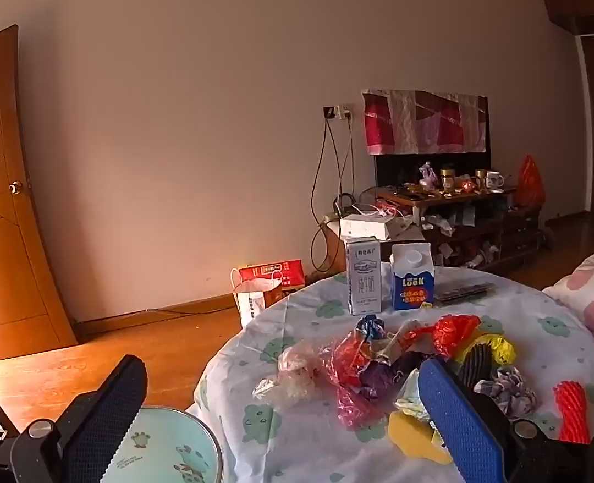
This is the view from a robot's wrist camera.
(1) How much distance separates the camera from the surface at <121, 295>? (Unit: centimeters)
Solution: 181 centimeters
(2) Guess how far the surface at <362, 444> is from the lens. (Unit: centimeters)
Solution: 32 centimeters
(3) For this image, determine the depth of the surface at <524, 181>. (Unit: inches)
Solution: 73 inches
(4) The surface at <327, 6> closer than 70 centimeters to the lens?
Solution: no
